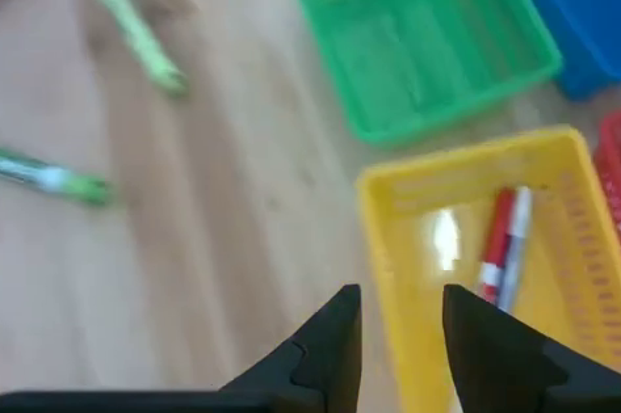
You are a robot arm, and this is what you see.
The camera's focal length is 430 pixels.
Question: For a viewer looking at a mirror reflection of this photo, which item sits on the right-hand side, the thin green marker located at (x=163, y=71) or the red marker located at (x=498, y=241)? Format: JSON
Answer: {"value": "the thin green marker"}

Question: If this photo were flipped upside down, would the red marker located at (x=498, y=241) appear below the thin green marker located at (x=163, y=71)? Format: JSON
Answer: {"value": "no"}

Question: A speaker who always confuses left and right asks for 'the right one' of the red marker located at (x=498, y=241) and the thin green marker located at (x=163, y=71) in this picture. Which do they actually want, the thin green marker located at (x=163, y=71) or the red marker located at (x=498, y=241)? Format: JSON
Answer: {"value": "the thin green marker"}

